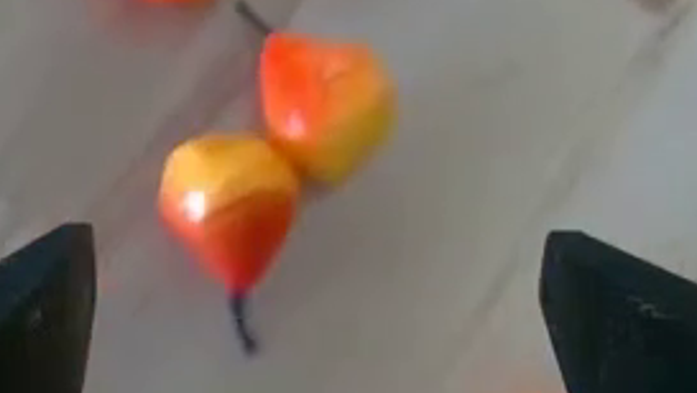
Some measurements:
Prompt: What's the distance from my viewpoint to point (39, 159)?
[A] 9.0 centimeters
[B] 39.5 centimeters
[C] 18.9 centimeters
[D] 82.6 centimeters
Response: C

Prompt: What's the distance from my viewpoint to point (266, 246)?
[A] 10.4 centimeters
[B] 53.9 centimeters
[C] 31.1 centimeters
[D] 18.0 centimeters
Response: D

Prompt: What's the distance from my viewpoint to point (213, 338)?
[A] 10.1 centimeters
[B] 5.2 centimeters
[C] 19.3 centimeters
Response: C

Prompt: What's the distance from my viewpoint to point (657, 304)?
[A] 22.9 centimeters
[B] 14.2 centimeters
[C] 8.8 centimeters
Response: C

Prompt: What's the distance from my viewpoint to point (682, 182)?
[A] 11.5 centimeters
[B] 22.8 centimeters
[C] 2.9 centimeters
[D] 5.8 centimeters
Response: B

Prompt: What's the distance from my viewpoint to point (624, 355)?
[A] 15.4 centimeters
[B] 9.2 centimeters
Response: B

